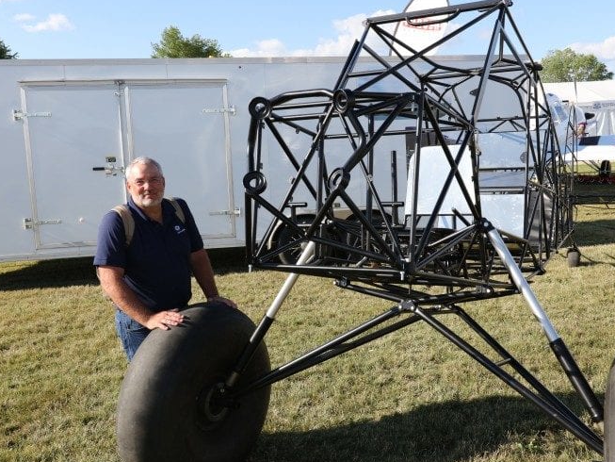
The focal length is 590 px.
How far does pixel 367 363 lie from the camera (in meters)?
5.44

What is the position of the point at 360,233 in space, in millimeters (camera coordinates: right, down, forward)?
(300, 12, 3271)

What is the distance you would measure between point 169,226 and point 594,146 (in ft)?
64.3

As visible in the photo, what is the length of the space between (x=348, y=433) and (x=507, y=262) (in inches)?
75.0

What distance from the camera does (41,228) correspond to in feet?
31.3

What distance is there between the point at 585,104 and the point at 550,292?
32458mm

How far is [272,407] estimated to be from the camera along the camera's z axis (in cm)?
466

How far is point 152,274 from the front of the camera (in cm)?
387

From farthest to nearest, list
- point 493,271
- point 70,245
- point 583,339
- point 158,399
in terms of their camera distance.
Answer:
1. point 70,245
2. point 583,339
3. point 493,271
4. point 158,399

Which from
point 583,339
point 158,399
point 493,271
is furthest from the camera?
point 583,339

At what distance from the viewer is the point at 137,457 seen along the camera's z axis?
3121 millimetres

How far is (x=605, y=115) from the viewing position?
3687 centimetres

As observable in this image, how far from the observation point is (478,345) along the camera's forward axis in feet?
18.7

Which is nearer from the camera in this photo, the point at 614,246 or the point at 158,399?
the point at 158,399

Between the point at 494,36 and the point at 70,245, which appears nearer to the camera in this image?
the point at 494,36

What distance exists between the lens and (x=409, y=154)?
16.1 feet

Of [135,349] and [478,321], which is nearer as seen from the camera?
[135,349]

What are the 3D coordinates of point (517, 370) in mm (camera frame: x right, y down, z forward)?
(1138, 752, 3092)

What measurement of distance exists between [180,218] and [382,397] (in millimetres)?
2139

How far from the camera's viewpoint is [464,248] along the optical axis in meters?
3.36

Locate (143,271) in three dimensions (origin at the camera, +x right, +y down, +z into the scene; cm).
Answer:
(-103, 25, 385)

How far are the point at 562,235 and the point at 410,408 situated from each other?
264 centimetres

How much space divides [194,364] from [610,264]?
299 inches
